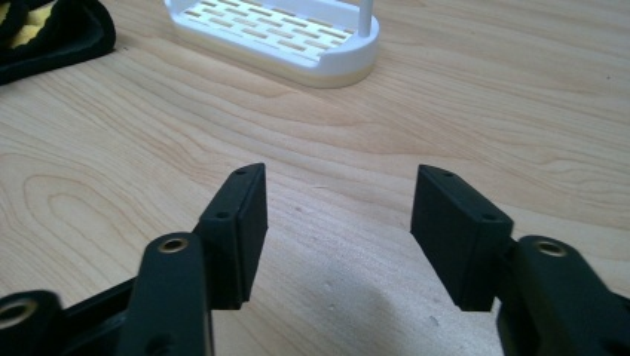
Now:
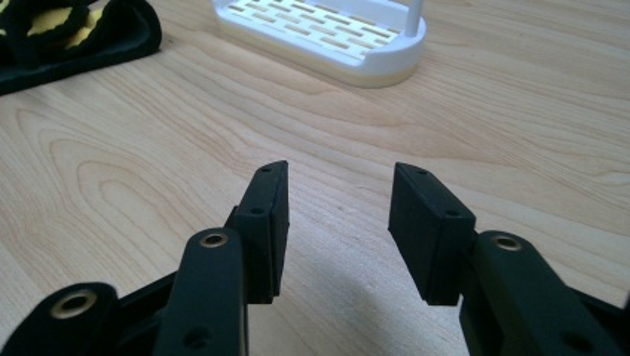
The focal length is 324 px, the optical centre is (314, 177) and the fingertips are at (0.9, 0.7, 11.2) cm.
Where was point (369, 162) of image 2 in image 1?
[326, 162]
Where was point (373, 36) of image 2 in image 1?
[330, 37]
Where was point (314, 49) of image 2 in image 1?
[271, 52]
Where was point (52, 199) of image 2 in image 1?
out of view
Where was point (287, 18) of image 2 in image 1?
[244, 22]
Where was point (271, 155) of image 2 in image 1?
[228, 159]
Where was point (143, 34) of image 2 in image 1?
[96, 34]
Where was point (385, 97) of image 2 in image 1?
[343, 97]
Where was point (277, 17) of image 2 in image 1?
[234, 21]
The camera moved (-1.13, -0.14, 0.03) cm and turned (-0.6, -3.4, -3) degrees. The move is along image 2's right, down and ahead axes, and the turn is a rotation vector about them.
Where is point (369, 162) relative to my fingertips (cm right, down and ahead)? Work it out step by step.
Match in image 1: (326, 162)
Lens distortion: small
With the camera's turn undone = (326, 162) rotated by (0.6, 3.4, 3) degrees = (346, 160)
Disparity in x = 346 - 369 = -23 px
Pixels from centre = 346 - 314 = 32 px
Depth = (focal length * move right - pixels from centre * move ahead) / disparity = (324 * (-1.13) - 32 * 0.03) / (-23) = (-366.12 - 0.96) / (-23) = -367.08 / (-23) = 16.0 cm
Right of the camera = (x - centre x) * depth / focal length = (369 - 314) * 16.0 / 324 = 2.7 cm
Down from the camera = (y - centre y) * depth / focal length = (162 - 177) * 16.0 / 324 = -0.7 cm
Offset = (right, down, depth) - fingertips = (2.7, -0.7, 16.0) - (0.9, 0.7, 11.2) = (1.8, -1.4, 4.8) cm
Would the fingertips close on that exact spot? no
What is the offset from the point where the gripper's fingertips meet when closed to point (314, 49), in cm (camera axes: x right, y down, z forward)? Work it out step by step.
Match in image 1: (271, 52)
Lens distortion: small
With the camera's turn undone = (271, 52) rotated by (0.6, 3.4, 3) degrees = (297, 47)
Disparity in x = 297 - 314 = -17 px
Pixels from centre = 297 - 314 = -17 px
Depth = (focal length * move right - pixels from centre * move ahead) / disparity = (324 * (-1.13) - (-17) * 0.03) / (-17) = (-366.12 - (-0.51)) / (-17) = -365.61 / (-17) = 21.5 cm
Right of the camera = (x - centre x) * depth / focal length = (314 - 314) * 21.5 / 324 = 0.0 cm
Down from the camera = (y - centre y) * depth / focal length = (49 - 177) * 21.5 / 324 = -8.5 cm
Offset = (right, down, depth) - fingertips = (0.0, -8.5, 21.5) - (0.9, 0.7, 11.2) = (-0.9, -9.2, 10.3) cm
Would the fingertips close on that exact spot? no
